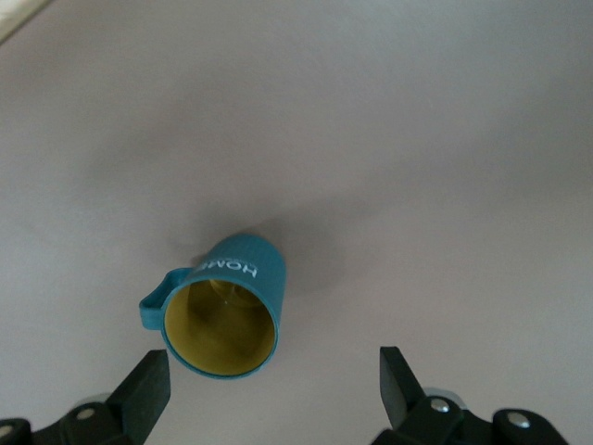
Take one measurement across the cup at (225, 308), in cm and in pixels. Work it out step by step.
Actual size: about 11.6 cm
Opposite edges: (178, 359), (279, 252)
Size in pixels = sqrt((279 - 178)^2 + (359 - 252)^2) = 147 px
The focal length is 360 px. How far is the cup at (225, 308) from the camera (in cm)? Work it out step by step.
Distance from the camera = focal length * actual size / size in pixels = 360 * 11.6 / 147 = 28.4 cm
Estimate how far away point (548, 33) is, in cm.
26.5
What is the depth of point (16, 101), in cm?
29.4
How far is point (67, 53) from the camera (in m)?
0.282
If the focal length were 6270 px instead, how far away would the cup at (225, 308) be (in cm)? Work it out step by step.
Distance from the camera = focal length * actual size / size in pixels = 6270 * 11.6 / 147 = 494.8 cm
